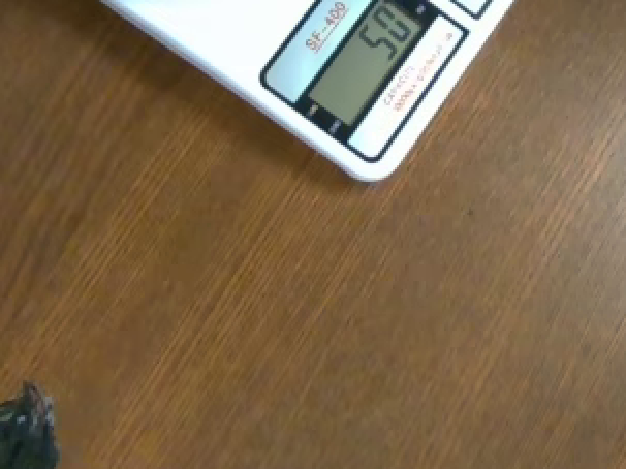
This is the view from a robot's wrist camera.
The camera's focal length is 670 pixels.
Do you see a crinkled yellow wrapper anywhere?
Nope
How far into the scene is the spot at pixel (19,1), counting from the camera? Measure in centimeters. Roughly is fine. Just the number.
29
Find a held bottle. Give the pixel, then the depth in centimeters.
Not in frame
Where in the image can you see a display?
(372,50)
